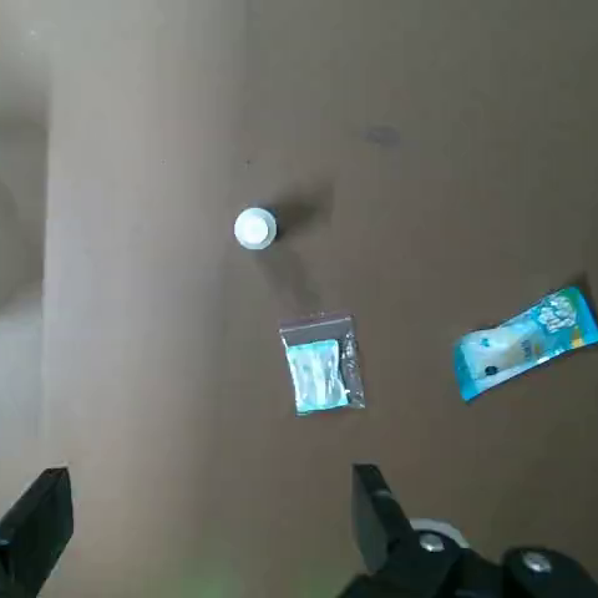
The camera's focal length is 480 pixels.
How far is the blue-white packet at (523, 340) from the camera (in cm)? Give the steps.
Physical span ~ 16.4 cm
Edge pixels: (456, 371), (589, 311)
Apparent span = sqrt((589 - 456)**2 + (371 - 311)**2) = 146 px
Depth = focal length * physical span / apparent span = 480 * 16.4 / 146 = 53.9 cm
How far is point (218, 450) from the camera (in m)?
0.64
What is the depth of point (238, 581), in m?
0.68
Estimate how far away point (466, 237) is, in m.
0.57
